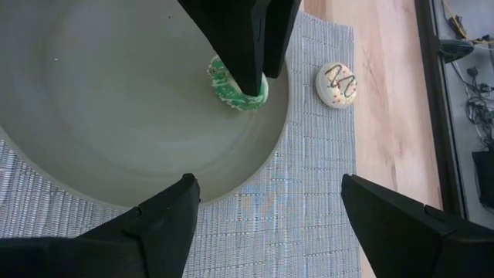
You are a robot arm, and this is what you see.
> Tell me the distance from the viewpoint to the small tan donut at (x=335, y=78). I need it in mm. Return JSON.
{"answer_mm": 251}
> Euclidean distance, fingertips → the grey round plate at (x=117, y=120) in mm? Return JSON.
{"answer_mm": 120}
> How far must you still advance to be level with the small green donut at (x=237, y=100) in mm? Return JSON.
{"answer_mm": 86}
> By how much, and which way, is the small green donut at (x=237, y=100) off to the side of the gripper in mm? Return JSON. Count right as positive.
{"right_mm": -19}
> To point the jaws dead-on at the small tan donut at (x=335, y=78), how much should they move horizontally and vertically in the end effector's frame in mm? Return JSON. Positive means right and down.
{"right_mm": 77, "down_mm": -26}
> Gripper-frame vertical error to the small green donut at (x=237, y=100) in mm? Return JSON. Use signs: + is down.
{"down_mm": -19}
